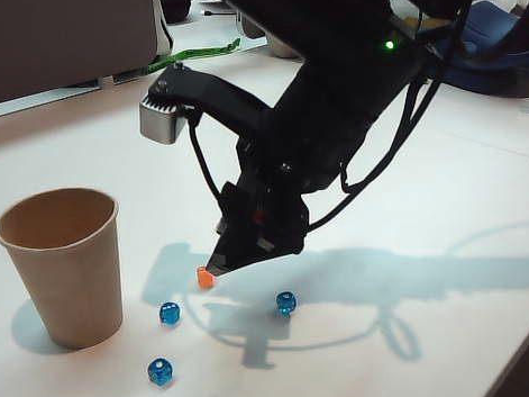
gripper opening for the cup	0.064 m
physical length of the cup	0.109 m
